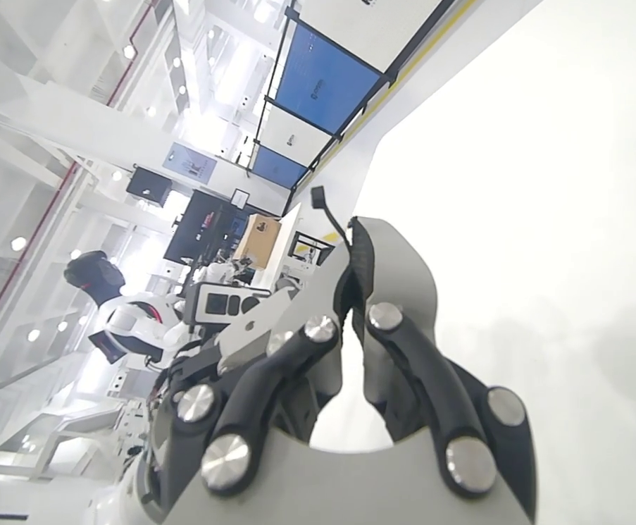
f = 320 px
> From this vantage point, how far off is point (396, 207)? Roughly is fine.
46 cm
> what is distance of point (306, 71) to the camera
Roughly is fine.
294 cm
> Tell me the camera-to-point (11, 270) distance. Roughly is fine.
468 cm
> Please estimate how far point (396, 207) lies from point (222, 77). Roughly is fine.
572 cm
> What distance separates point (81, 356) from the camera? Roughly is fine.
526 cm
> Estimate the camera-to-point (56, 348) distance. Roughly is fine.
528 cm
